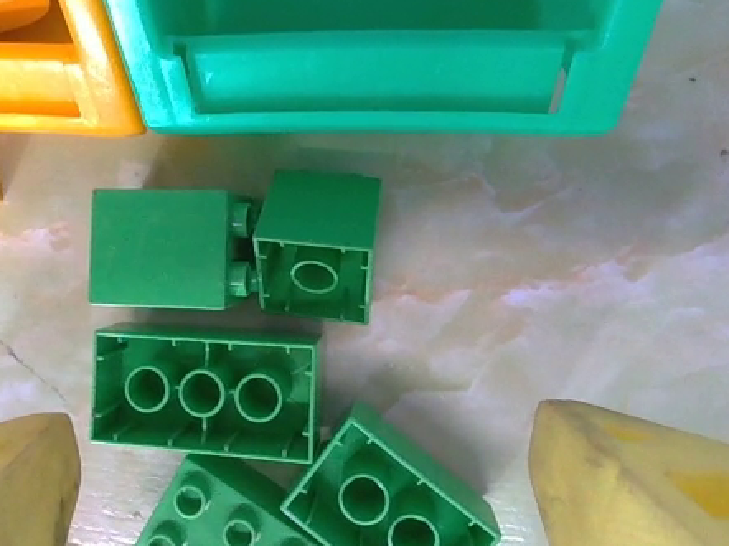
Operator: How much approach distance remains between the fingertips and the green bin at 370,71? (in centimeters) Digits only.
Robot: 8.5
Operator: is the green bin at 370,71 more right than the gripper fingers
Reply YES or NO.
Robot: YES
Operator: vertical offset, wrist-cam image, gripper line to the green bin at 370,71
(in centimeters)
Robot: up by 3.2
